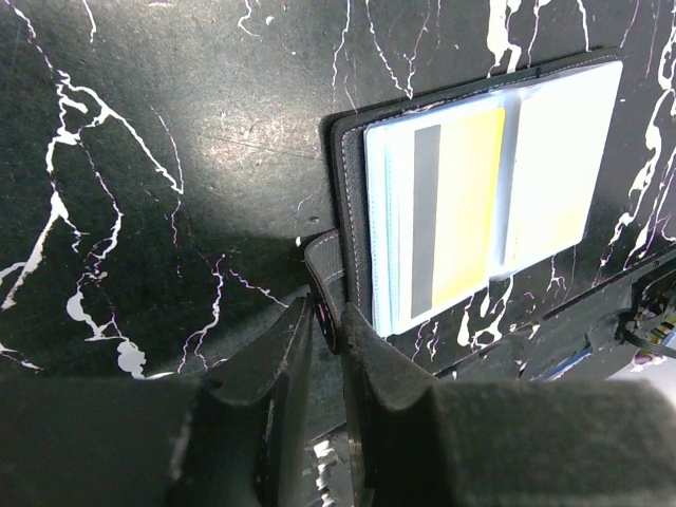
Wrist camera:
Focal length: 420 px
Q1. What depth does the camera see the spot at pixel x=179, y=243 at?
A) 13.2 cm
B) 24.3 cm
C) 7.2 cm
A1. A)

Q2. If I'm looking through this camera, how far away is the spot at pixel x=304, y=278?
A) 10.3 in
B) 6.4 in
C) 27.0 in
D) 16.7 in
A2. B)

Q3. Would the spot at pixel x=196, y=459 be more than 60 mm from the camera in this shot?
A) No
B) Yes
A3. A)

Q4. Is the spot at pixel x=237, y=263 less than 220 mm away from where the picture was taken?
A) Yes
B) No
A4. A)

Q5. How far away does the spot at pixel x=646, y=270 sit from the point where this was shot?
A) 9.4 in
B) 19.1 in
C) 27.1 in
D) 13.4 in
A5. D)

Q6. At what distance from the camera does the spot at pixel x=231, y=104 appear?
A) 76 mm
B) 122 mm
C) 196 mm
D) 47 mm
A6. B)

